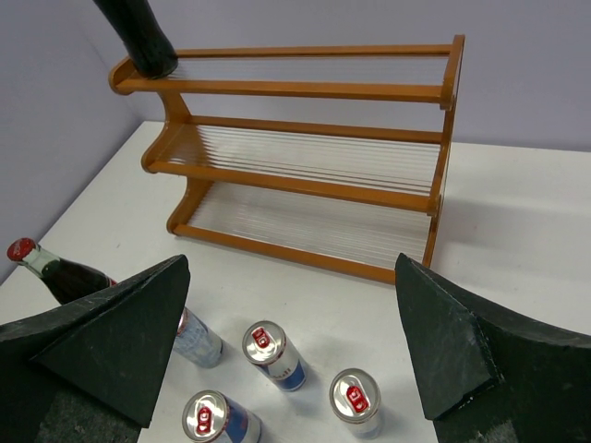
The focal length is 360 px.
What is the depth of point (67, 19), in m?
0.82
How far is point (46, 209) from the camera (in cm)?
83.5
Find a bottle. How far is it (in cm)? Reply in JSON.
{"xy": [150, 51], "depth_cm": 50.9}
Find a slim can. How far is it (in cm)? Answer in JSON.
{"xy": [355, 399], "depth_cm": 36.4}
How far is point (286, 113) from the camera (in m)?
0.82
